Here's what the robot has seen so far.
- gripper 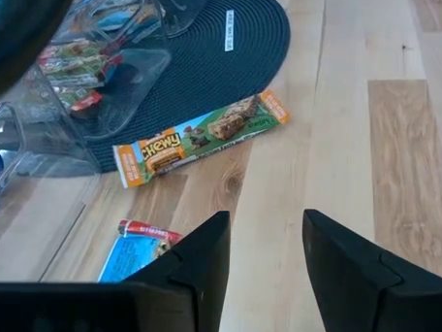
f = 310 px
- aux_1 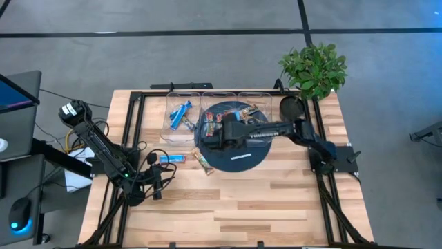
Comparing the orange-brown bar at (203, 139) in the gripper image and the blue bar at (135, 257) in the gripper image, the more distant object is the orange-brown bar.
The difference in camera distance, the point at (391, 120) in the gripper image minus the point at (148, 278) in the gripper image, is 17.3 centimeters.
